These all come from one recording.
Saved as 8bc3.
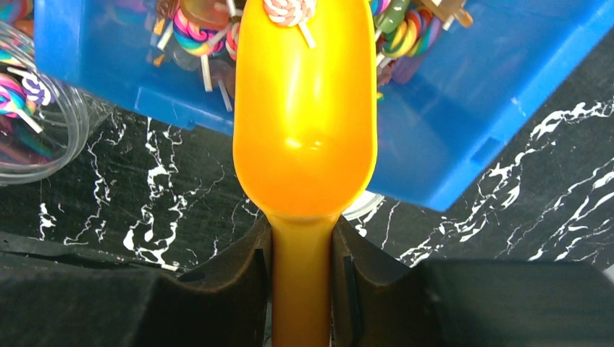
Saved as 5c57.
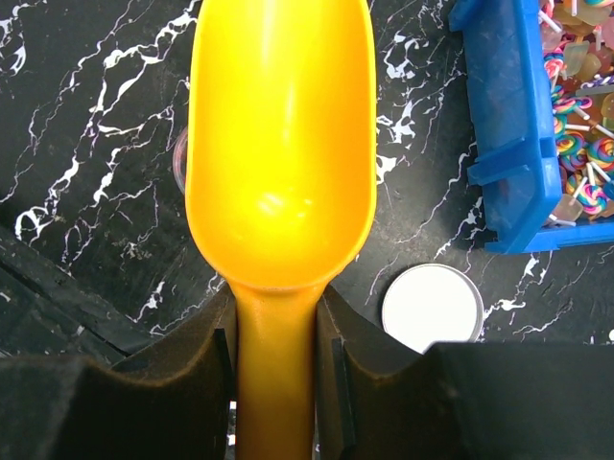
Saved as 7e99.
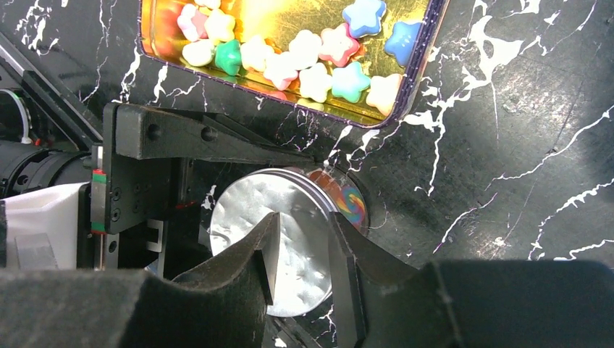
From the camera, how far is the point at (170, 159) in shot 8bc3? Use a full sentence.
In camera coordinates, the point at (170, 159) in shot 8bc3 has a depth of 9.2 inches.
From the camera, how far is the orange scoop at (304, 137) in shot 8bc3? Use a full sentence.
Relative to the camera, the orange scoop at (304, 137) in shot 8bc3 sits at a depth of 5.8 inches.
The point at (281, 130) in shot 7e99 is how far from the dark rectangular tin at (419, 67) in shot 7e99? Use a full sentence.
The distance from the dark rectangular tin at (419, 67) in shot 7e99 to the point at (281, 130) in shot 7e99 is 4.5 inches.
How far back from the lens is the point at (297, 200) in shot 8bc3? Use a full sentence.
By my estimate, the point at (297, 200) in shot 8bc3 is 4.9 inches from the camera.
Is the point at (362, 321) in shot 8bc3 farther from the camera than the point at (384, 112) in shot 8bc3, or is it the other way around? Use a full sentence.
Between the point at (362, 321) in shot 8bc3 and the point at (384, 112) in shot 8bc3, the one lying at greater depth is the point at (384, 112) in shot 8bc3.
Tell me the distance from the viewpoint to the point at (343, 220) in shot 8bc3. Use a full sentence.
The camera depth at the point at (343, 220) in shot 8bc3 is 5.0 inches.
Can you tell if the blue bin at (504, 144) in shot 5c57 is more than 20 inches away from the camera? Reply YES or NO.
NO.
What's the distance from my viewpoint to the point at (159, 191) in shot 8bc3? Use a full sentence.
The point at (159, 191) in shot 8bc3 has a depth from the camera of 9.9 inches.
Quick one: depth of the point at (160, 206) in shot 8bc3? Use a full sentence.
The point at (160, 206) in shot 8bc3 sits 10.2 inches from the camera.
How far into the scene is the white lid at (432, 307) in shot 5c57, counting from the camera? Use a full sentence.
From the lens, the white lid at (432, 307) in shot 5c57 is about 14.3 inches away.
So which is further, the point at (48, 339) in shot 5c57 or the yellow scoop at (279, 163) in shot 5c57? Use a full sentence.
Of the point at (48, 339) in shot 5c57 and the yellow scoop at (279, 163) in shot 5c57, the more remote from the camera is the point at (48, 339) in shot 5c57.
